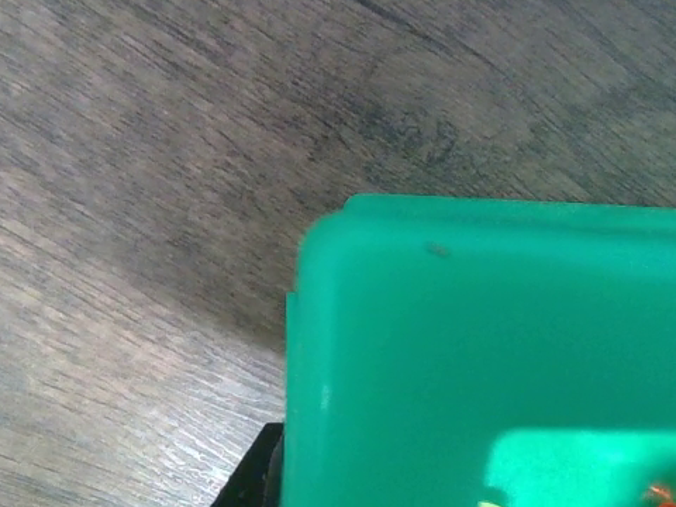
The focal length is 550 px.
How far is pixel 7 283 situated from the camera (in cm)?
10.3

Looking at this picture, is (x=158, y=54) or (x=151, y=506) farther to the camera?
(x=151, y=506)

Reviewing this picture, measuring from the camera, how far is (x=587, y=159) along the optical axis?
106 millimetres

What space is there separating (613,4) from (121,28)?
0.087 meters

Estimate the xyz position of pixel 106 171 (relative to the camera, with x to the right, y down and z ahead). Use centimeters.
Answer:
(-4.2, -1.5, 9.9)

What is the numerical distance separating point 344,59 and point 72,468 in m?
0.099

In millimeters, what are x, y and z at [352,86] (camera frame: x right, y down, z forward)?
(3, -30, 99)

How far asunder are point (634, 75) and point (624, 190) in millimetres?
22

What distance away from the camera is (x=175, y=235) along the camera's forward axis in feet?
0.339

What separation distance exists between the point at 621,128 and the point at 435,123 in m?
0.036

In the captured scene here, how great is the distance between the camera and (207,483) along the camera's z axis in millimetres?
117

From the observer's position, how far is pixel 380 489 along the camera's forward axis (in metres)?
0.050

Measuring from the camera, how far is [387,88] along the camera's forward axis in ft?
0.328

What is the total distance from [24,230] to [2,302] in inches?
0.60

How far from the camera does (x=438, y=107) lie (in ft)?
0.333

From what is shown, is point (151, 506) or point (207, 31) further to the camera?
point (151, 506)

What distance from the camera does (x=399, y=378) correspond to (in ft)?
0.157

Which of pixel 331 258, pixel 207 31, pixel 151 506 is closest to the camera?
pixel 331 258

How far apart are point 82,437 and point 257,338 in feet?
0.139

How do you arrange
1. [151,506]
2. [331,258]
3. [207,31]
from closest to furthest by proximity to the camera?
[331,258] → [207,31] → [151,506]

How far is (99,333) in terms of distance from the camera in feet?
0.351

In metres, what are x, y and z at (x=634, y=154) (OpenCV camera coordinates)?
(0.057, -0.019, 0.107)

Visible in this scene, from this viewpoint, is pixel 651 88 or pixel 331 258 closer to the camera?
pixel 331 258
